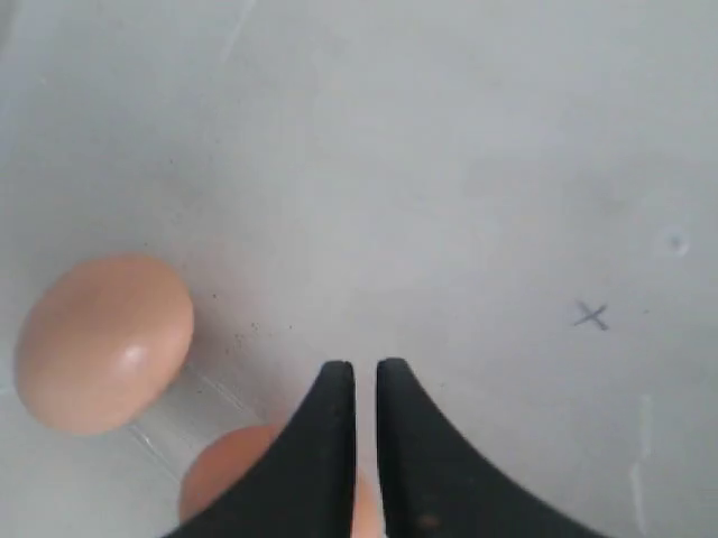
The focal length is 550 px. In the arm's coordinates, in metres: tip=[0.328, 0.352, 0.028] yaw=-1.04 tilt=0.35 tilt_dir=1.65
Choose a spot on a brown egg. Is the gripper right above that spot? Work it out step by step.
Brown egg: pixel (106, 336)
Where the gripper would land: (407, 334)
Gap right in the picture ≈ -0.073 m
Gap up in the picture ≈ 0.002 m
Picture right, in the arm's axes = (cos(yaw), sin(yaw)) = (cos(-1.04), sin(-1.04)) = (0.506, -0.862)
Picture up, in the arm's axes = (-sin(yaw), cos(yaw)) = (0.862, 0.506)
Move = gap right * picture right + gap up * picture up = -0.073 * (0.506, -0.862) + 0.002 * (0.862, 0.506) = (-0.035, 0.064) m
Goal = tip + move = (0.328, 0.352) + (-0.035, 0.064) = (0.293, 0.416) m
Length of the move = sqrt((-0.035)^2 + 0.064^2) = 0.073 m
Lined up (within 0.02 m)? 0.073 >= 0.02, so no
